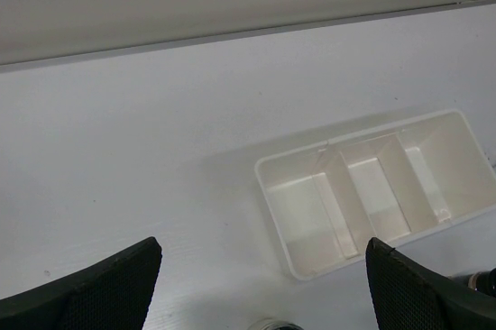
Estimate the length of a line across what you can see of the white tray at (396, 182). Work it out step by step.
Physical size ≈ 28.5 cm
Edges: (274, 222), (482, 152)
Apparent size = √((482 - 274)² + (222 - 152)²) = 219 px
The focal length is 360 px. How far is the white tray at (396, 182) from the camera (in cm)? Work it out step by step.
Depth = focal length · physical size / apparent size = 360 · 28.5 / 219 = 46.8 cm
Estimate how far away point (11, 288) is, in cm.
39.6
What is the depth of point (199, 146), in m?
0.489
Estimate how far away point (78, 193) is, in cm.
44.1
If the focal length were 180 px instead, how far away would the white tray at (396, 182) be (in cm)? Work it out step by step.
Depth = focal length · physical size / apparent size = 180 · 28.5 / 219 = 23.4 cm
